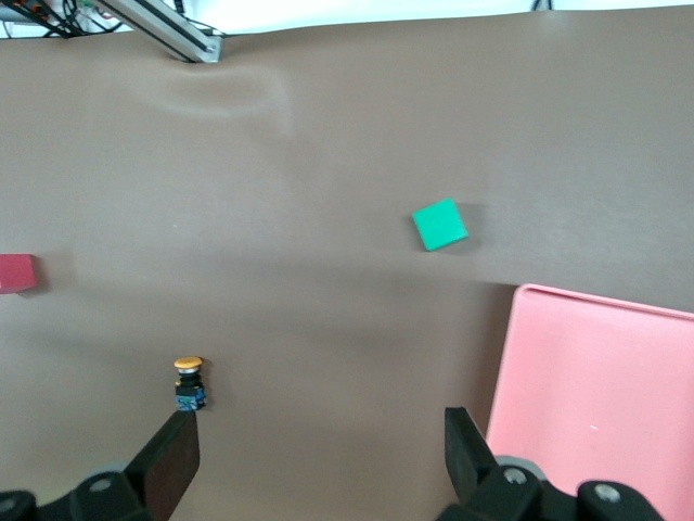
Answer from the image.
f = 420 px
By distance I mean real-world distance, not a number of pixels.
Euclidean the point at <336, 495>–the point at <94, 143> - 69.4 cm.
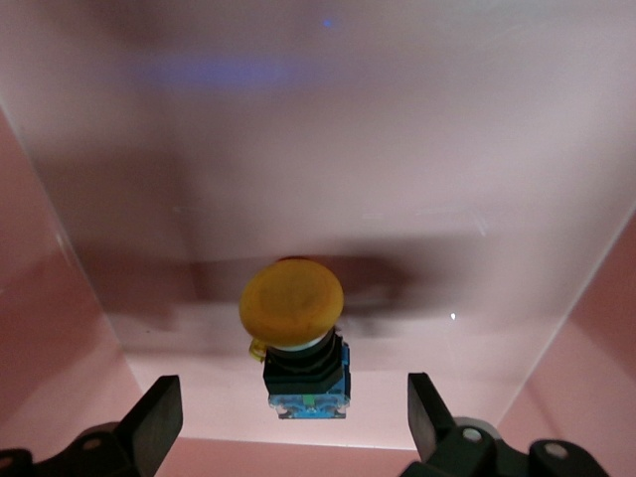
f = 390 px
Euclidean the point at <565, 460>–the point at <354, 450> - 19.9 cm.
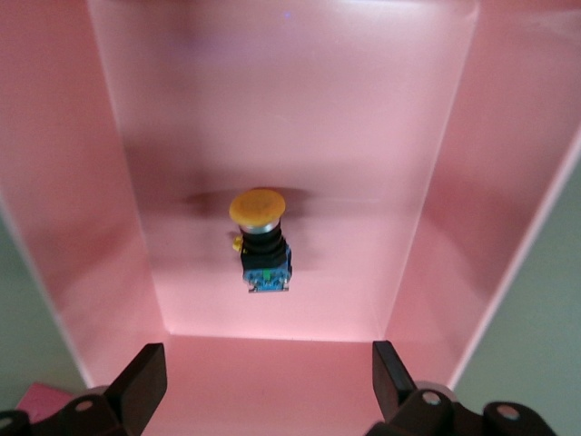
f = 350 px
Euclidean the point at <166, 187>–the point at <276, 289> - 11.3 cm.
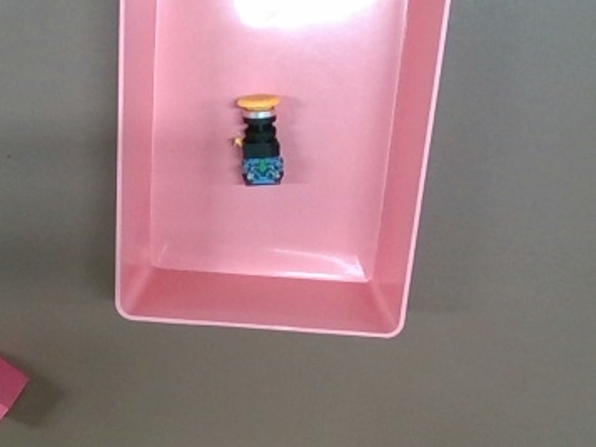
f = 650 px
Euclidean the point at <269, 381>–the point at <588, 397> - 33.2 cm.
